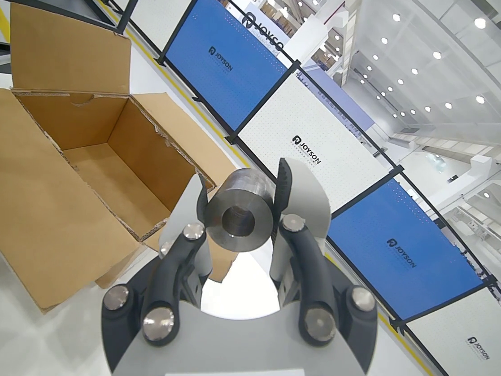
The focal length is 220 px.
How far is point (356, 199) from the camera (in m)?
2.365
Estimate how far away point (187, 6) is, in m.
2.644
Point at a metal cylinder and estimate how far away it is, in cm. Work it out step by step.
Location: (232, 229)
Edge pixels: (206, 208), (271, 211)
Size in the image = sqrt((271 - 206)**2 + (211 - 208)**2) = 65 px
True size ~ 3.4 cm
Distance = focal length * true size / size in the image = 220 * 3.4 / 65 = 11.5 cm
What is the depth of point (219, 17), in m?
2.570
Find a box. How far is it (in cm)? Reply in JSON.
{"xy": [47, 146], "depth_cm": 27.4}
